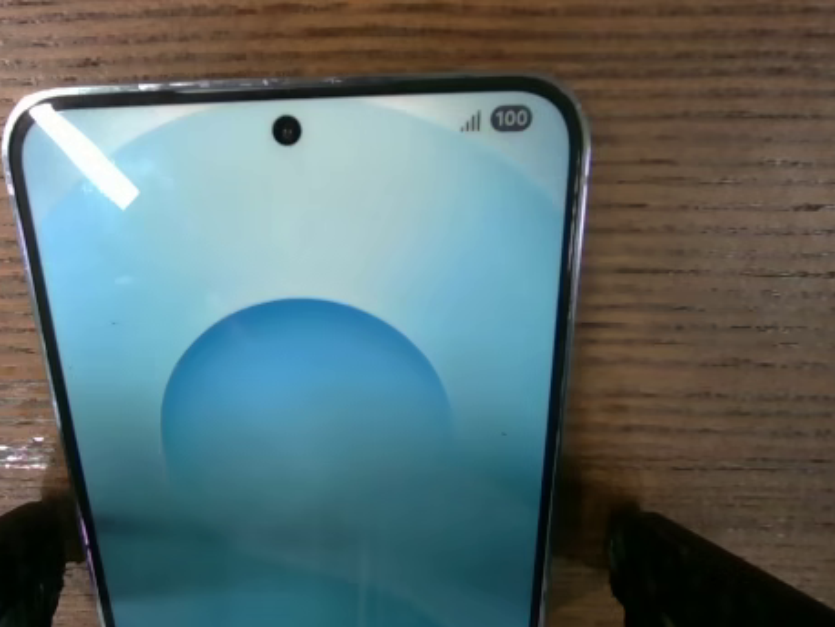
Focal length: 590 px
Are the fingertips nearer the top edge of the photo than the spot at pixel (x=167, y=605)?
Yes.
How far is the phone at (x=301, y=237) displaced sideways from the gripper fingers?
Left 0.005 m.
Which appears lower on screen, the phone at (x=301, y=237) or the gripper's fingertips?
The gripper's fingertips.
